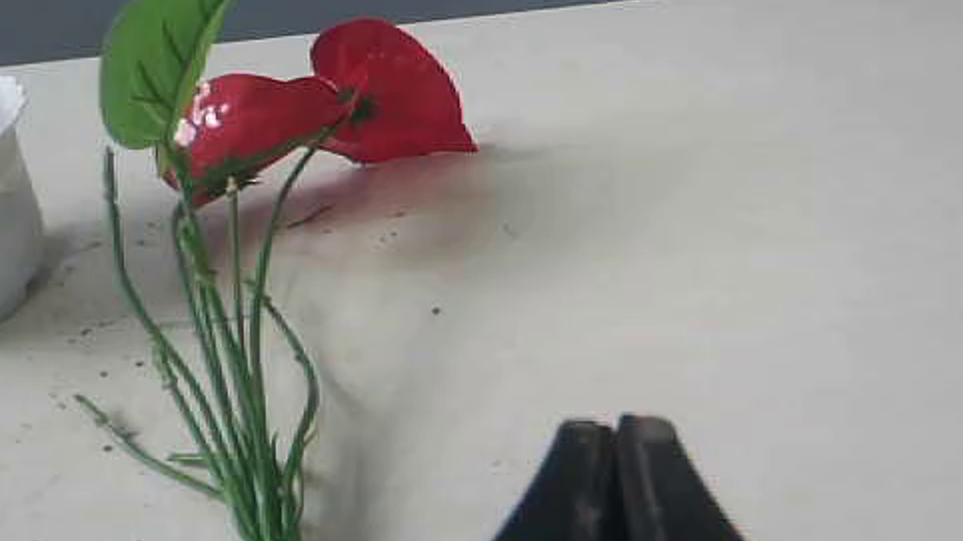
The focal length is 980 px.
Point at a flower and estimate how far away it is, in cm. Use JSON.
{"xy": [408, 116], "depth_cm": 52.8}
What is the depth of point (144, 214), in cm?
53.9
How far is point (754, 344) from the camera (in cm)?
41.1
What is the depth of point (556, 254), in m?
0.476
